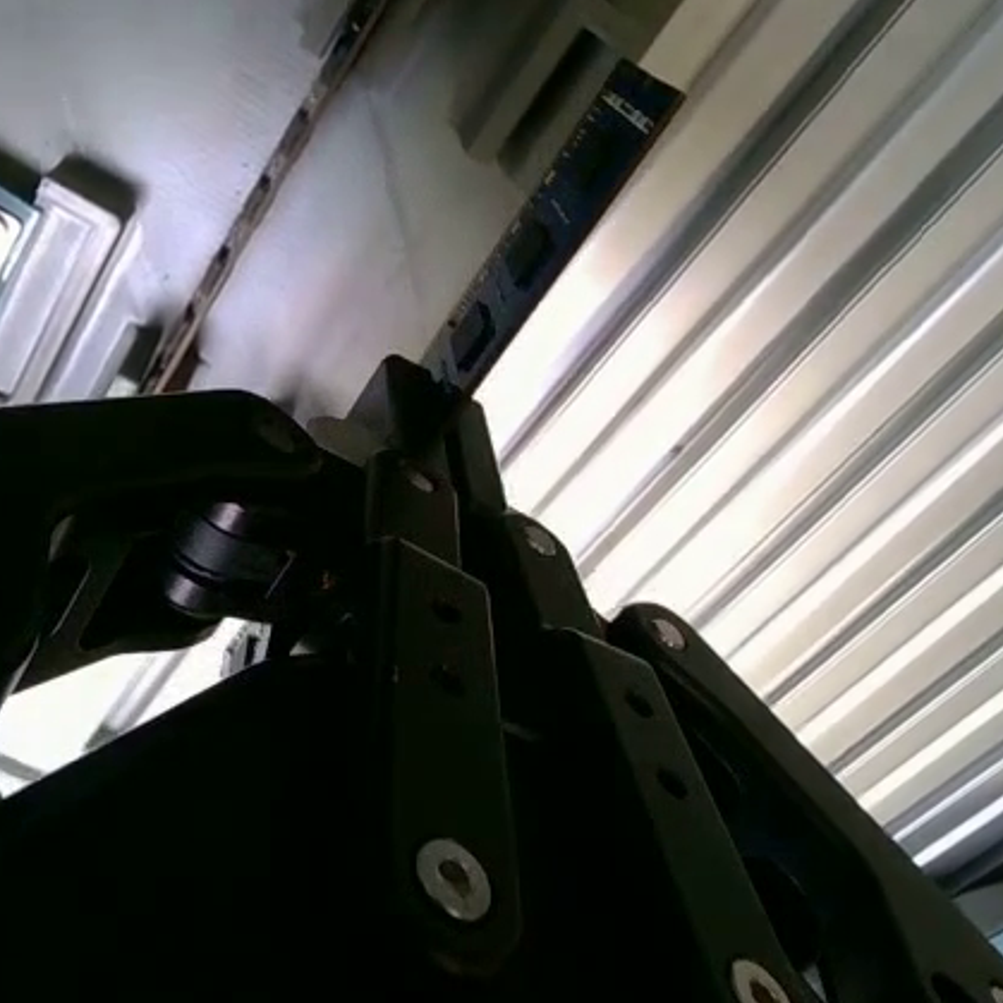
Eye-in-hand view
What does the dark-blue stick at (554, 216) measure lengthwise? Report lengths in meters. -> 0.052 meters
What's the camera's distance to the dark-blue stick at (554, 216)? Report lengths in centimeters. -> 13.2 centimeters
